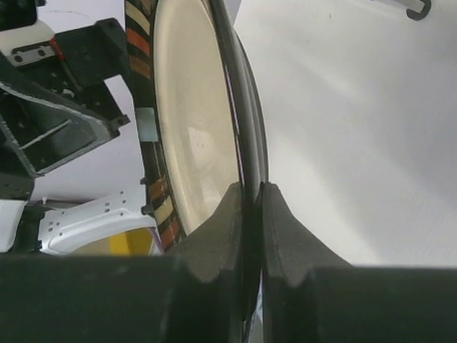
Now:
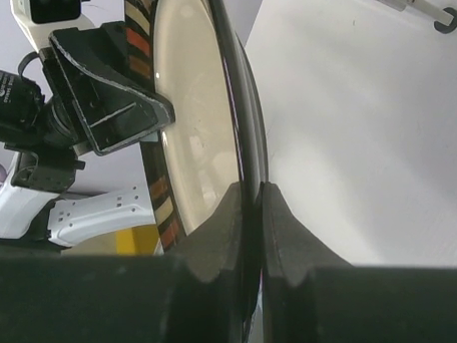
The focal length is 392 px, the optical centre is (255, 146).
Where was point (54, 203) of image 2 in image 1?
[42, 213]
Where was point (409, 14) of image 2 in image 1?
[381, 3]
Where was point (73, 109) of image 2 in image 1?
moved
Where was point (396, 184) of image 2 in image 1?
[378, 171]
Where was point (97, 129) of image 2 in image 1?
moved
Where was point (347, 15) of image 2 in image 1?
[323, 8]
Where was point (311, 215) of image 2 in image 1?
[298, 208]
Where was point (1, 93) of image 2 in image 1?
moved
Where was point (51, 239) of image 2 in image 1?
[42, 249]
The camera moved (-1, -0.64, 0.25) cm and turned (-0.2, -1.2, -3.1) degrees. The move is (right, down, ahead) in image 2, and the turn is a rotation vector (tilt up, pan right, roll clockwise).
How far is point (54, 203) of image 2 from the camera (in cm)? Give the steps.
In image 1: (42, 213)
Lens distortion: small
Without the rotation = (42, 213) rotated by (0.2, 1.2, 3.1) degrees = (49, 200)
Disparity in x = 49 − 54 = -5 px, too small to triangulate
Depth ≈ 59.0 cm
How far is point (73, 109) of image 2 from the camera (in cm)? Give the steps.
In image 1: it moved, so can't triangulate
Depth ≈ 30.0 cm
